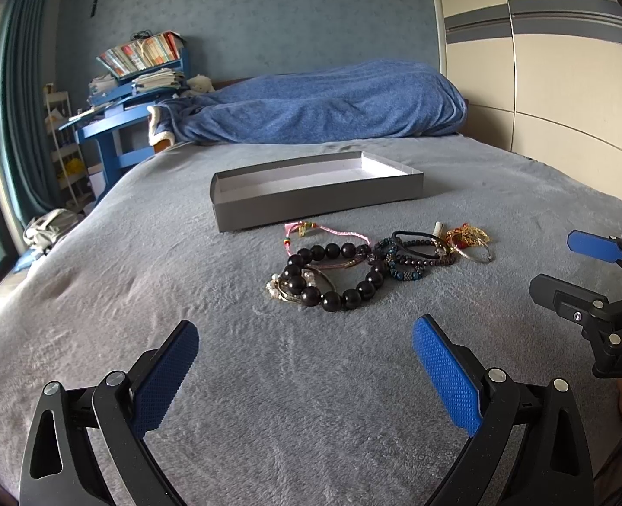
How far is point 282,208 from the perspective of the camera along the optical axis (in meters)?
0.30

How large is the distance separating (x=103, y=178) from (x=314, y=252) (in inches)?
76.95

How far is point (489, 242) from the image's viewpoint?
0.25 meters

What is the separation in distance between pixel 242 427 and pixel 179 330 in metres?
0.06

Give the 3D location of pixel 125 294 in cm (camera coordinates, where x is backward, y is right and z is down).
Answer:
(-20.9, -17.7, 4.1)

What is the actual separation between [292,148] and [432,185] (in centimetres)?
48.4

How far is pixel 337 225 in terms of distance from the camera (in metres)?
0.30

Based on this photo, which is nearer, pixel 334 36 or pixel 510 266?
pixel 510 266

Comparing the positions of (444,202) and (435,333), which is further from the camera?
(444,202)

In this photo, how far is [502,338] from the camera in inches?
5.47

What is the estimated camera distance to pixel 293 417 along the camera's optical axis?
0.12m

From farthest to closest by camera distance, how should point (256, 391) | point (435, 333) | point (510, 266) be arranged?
point (510, 266)
point (256, 391)
point (435, 333)

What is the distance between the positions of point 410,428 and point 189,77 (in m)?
1.95

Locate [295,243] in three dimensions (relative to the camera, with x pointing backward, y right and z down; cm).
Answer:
(-27.0, -1.6, -0.9)

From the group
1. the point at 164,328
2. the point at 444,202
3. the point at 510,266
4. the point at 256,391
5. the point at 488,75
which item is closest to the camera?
the point at 256,391

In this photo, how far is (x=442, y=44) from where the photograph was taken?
1.44 meters

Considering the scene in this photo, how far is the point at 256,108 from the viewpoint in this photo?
974mm

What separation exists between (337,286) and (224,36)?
193.1cm

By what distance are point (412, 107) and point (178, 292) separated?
3.511 feet

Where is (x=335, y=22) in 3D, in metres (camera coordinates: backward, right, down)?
(-1.337, 0.179, -1.609)

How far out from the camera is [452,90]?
2.973 ft

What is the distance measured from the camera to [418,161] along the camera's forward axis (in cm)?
57.6

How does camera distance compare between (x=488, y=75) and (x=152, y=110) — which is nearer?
(x=152, y=110)
